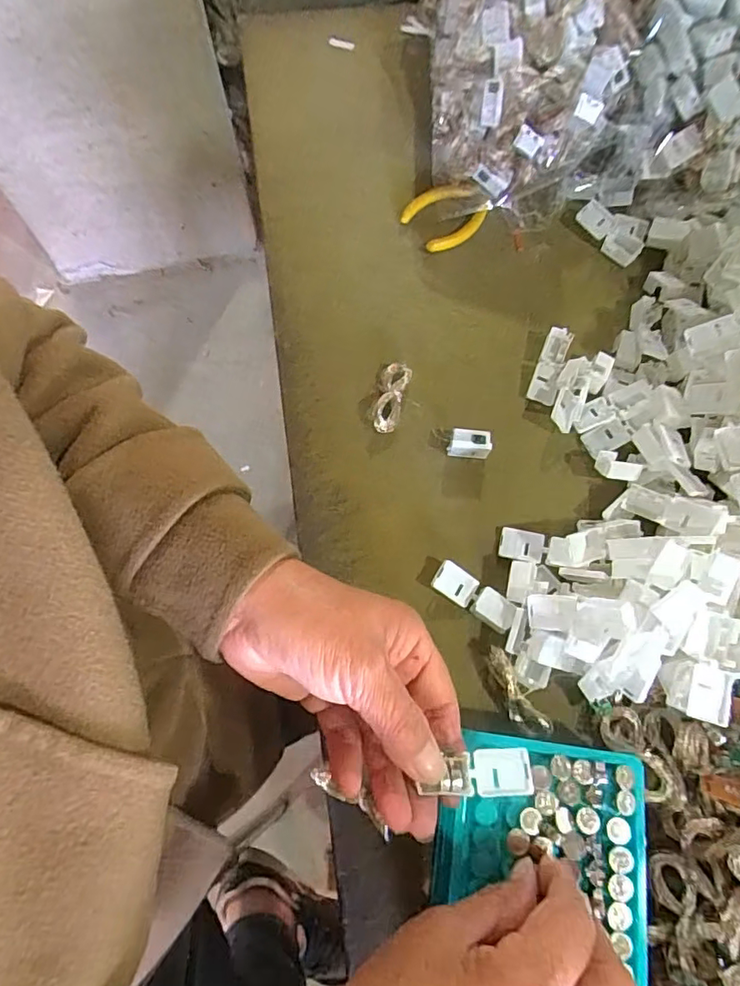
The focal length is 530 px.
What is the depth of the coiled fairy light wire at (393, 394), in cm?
36.2
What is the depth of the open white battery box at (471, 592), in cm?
32.4
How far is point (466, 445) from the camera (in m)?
0.34
